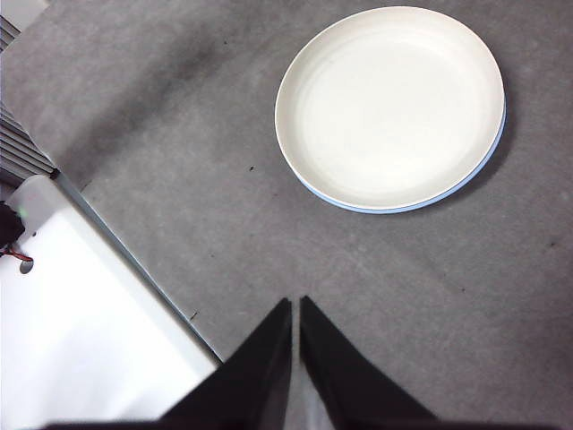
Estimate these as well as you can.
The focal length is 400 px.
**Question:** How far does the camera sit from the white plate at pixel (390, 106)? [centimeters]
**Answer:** ~39.0 cm

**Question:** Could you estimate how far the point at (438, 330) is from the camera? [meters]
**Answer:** ~0.317 m

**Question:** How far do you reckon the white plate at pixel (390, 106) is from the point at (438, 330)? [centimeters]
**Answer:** ~20.9 cm

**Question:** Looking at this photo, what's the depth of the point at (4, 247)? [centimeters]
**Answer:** ~46.8 cm

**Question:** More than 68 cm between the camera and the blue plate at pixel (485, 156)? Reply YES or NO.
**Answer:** NO

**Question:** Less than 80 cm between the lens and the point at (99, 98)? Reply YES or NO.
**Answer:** YES

